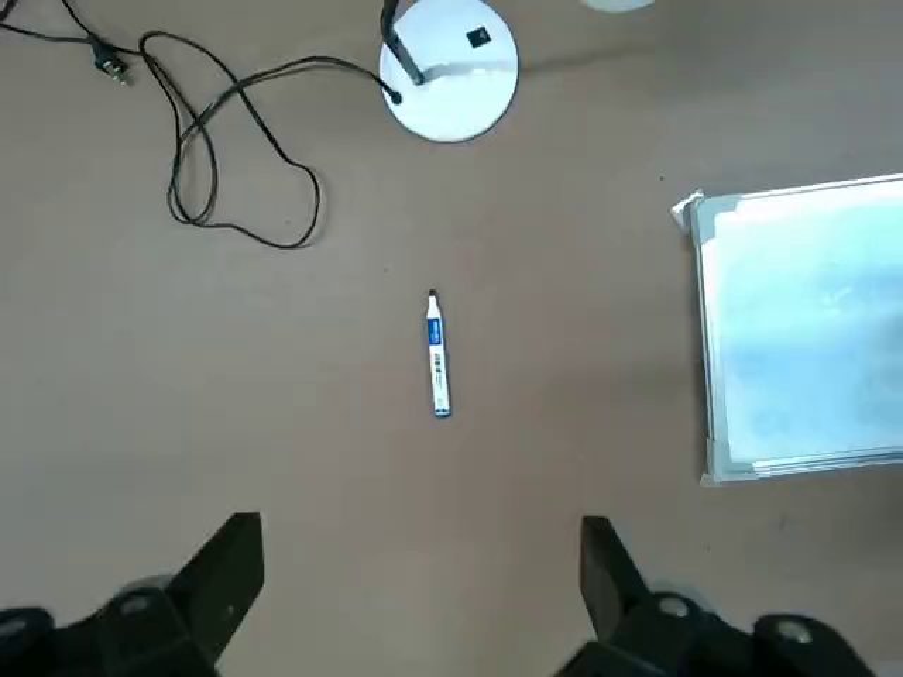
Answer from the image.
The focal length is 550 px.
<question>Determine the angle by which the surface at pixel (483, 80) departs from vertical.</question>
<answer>~85°.</answer>
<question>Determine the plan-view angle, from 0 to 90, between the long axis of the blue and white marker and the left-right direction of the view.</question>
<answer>~85°.</answer>
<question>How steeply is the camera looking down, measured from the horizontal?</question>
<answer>~83°.</answer>
